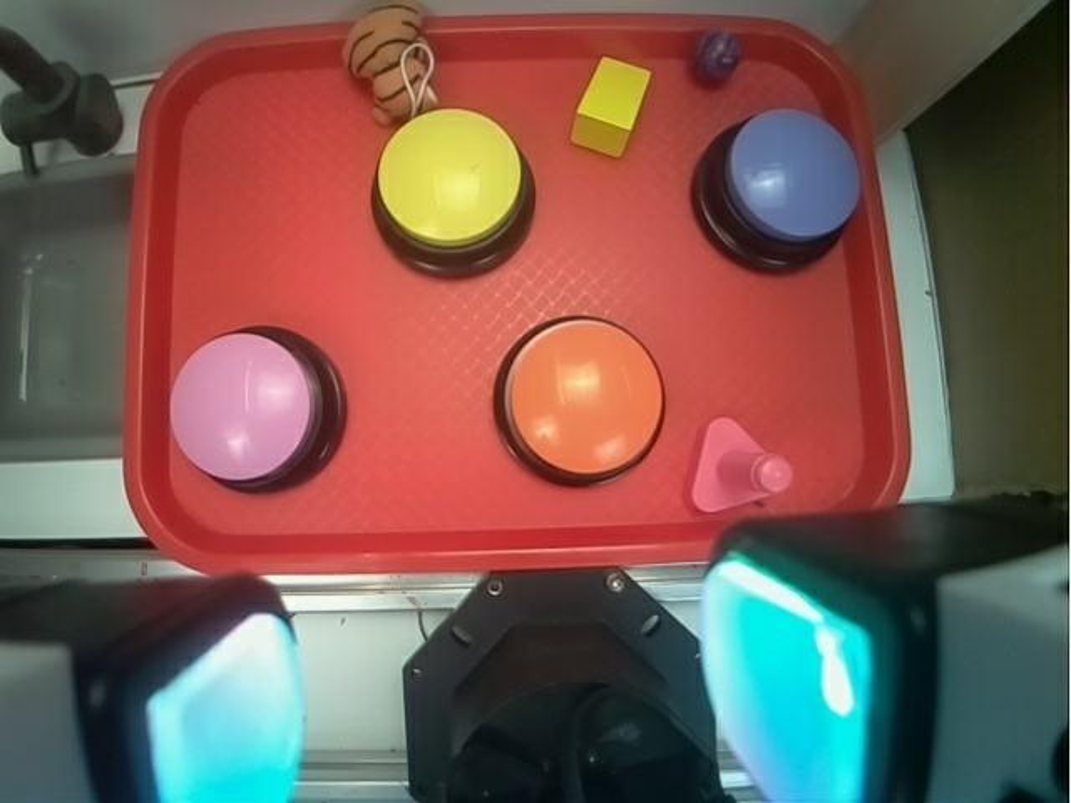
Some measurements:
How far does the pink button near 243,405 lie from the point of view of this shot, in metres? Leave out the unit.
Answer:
0.254
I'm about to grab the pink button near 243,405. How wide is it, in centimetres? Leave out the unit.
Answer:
7.0
